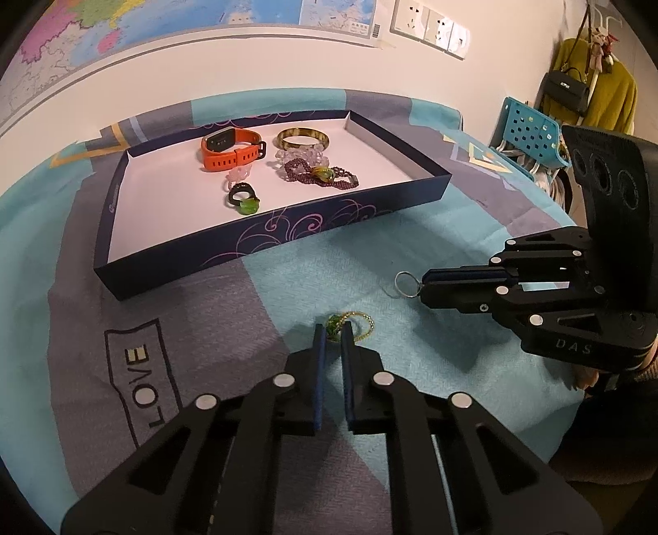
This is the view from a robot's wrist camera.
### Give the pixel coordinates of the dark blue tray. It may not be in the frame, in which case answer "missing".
(325, 218)

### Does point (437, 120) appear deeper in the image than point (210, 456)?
yes

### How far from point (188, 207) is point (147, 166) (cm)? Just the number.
11.3

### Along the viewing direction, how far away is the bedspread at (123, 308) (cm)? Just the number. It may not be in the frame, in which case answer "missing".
11.6

